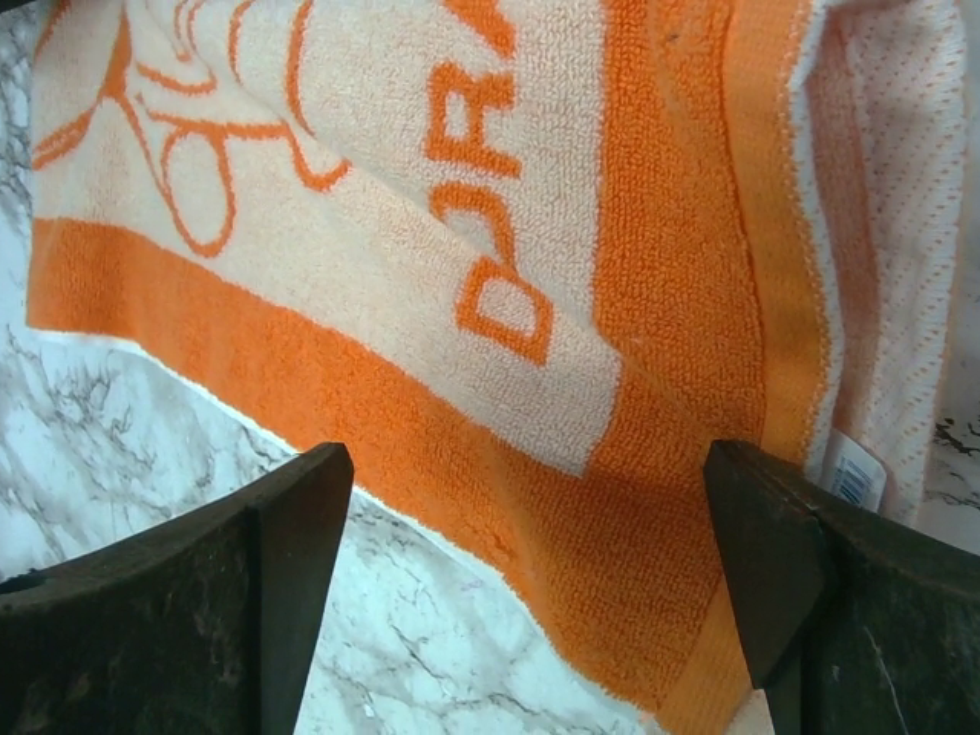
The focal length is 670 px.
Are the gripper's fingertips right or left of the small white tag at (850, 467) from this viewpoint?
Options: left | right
left

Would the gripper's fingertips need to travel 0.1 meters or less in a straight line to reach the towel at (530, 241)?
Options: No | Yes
Yes

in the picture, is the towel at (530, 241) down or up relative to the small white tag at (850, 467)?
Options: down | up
up

